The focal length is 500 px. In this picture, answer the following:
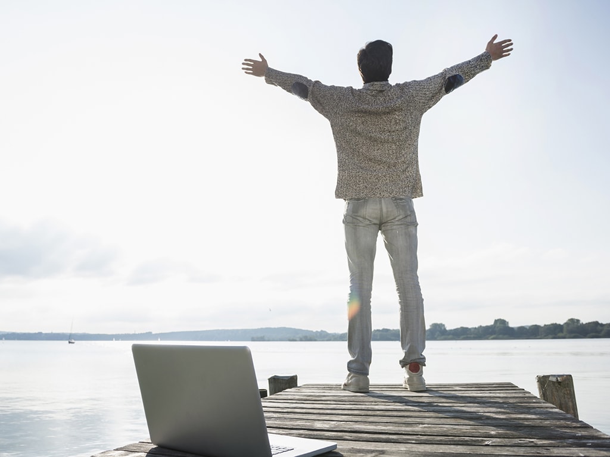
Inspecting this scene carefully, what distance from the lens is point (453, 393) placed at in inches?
148

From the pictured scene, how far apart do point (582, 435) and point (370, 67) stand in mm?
3147

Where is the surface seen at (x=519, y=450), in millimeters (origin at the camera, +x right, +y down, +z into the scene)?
(895, 924, 2072)

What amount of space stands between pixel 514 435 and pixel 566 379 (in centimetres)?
220

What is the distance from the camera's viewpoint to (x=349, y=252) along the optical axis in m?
4.16

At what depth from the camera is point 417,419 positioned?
9.17 ft

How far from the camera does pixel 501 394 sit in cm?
365

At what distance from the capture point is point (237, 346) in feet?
5.20

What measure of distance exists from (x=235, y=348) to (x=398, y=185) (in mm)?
2801

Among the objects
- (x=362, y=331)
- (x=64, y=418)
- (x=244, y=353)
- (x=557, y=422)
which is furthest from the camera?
(x=64, y=418)

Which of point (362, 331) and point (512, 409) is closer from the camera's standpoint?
point (512, 409)

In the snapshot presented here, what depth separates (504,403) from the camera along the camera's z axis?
3283 millimetres

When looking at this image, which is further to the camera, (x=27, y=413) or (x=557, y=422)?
(x=27, y=413)

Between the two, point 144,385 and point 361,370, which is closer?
point 144,385

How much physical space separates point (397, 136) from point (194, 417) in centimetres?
295

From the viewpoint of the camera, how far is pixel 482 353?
60.2 meters

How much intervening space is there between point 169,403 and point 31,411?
2511cm

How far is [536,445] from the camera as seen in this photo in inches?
84.1

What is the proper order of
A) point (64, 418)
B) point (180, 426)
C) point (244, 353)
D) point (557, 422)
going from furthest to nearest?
point (64, 418), point (557, 422), point (180, 426), point (244, 353)

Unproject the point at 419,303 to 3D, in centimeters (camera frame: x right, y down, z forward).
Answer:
(93, 61, 403)

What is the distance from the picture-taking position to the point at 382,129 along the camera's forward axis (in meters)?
4.16

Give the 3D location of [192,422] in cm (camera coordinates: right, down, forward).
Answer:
(-44, 76, 195)

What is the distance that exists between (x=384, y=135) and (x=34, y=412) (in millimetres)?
24148
